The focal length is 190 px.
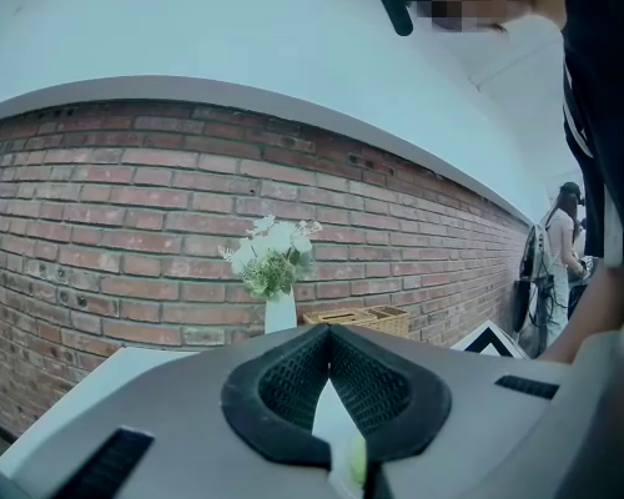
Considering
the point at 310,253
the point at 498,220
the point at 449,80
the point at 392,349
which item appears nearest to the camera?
the point at 392,349

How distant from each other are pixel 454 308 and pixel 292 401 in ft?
3.569

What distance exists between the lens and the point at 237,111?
498 millimetres

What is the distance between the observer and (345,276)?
1.975 feet

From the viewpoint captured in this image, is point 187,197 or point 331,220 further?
point 331,220

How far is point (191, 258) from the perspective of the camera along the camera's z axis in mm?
456

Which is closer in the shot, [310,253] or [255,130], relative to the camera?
[310,253]

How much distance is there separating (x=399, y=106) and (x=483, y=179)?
726 mm

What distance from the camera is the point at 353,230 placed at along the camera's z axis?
62.3 cm

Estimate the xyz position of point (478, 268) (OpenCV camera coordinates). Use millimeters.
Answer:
(1054, 146, 942)

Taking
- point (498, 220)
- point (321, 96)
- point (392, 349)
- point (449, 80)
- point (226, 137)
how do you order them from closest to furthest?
point (392, 349) → point (321, 96) → point (226, 137) → point (449, 80) → point (498, 220)

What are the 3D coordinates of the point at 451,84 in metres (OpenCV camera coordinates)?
(0.969, -1.165, 0.825)

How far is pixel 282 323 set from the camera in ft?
1.337

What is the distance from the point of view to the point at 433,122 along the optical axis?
0.643 m

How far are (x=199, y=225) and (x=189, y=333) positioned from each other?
289 mm

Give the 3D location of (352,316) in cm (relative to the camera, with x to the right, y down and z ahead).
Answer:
(11.0, 18.7, 50.3)

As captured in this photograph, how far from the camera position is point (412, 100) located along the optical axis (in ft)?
1.972

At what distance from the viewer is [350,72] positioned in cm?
48.7

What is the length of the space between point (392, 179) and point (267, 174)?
0.503 m

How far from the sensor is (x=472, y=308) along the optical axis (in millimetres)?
895

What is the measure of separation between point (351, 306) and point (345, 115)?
0.605 metres

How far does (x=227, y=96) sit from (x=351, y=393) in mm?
648

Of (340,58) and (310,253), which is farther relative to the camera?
(340,58)
